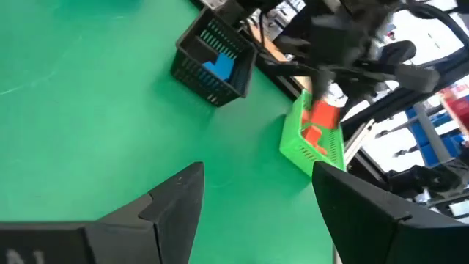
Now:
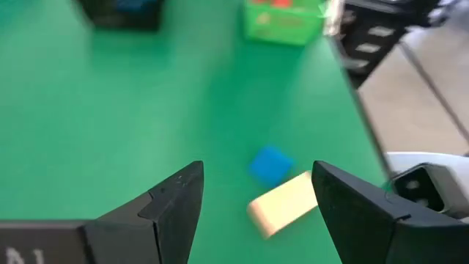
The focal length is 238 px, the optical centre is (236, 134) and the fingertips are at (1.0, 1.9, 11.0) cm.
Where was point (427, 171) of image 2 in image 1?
out of view
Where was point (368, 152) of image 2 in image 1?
out of view
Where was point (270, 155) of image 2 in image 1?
out of view
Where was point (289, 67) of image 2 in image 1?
[298, 190]
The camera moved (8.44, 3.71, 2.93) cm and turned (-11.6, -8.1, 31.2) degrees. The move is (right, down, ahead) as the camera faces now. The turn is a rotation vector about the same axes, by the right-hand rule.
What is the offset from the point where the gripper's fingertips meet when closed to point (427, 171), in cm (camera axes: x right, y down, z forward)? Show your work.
Match in image 1: out of view, so can't triangulate
Depth ≈ 21.0 cm
Right of the camera ≈ 17.1 cm
Down from the camera ≈ 3.4 cm
Offset = (right, down, depth) - fingertips = (17.1, 3.4, 21.0) - (1.0, 1.9, 11.0) = (16.1, 1.5, 10.0) cm
Between the fingers? no
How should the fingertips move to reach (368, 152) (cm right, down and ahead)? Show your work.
Match in image 1: out of view, so can't triangulate
Depth ≈ 27.4 cm
Right of the camera = (x - centre x) * depth / focal length = (368 - 236) * 27.4 / 238 = 15.2 cm
Down from the camera = (y - centre y) * depth / focal length = (152 - 134) * 27.4 / 238 = 2.1 cm
Offset = (right, down, depth) - fingertips = (15.2, 2.1, 27.4) - (1.0, 1.9, 11.0) = (14.2, 0.2, 16.4) cm
Between the fingers? no
